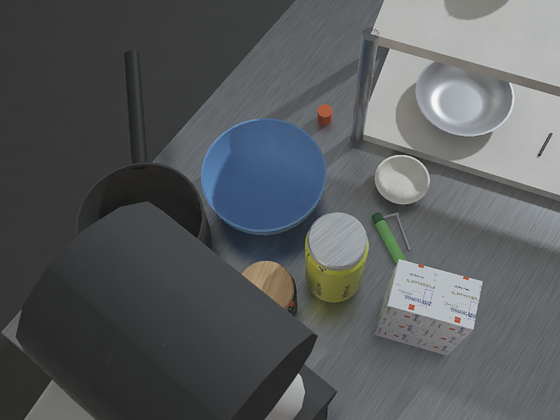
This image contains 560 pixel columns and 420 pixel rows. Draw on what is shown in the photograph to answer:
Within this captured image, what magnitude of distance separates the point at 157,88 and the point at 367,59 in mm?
1119

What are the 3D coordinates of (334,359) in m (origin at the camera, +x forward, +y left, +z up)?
(0.883, -0.073, -0.199)

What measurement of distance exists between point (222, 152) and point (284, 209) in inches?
4.81

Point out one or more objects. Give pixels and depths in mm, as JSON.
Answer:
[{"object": "bowl", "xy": [462, 99], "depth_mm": 1005}, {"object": "box", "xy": [428, 307], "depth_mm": 749}, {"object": "jar", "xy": [335, 257], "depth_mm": 780}]

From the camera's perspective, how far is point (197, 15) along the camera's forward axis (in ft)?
6.290

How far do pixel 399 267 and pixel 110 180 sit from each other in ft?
1.350

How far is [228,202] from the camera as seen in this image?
961 mm

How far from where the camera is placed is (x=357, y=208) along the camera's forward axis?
0.966 metres

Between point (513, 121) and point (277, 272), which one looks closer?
point (277, 272)

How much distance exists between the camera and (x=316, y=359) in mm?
884

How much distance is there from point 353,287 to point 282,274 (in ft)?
0.343

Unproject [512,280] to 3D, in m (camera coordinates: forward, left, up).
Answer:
(0.915, -0.320, -0.097)

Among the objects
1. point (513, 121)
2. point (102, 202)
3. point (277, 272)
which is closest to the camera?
point (277, 272)

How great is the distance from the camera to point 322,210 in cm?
96.7

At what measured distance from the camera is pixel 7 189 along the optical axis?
172.4cm

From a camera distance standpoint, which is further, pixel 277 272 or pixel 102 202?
pixel 102 202

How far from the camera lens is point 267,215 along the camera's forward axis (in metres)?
0.963

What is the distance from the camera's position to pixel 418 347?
0.882 metres
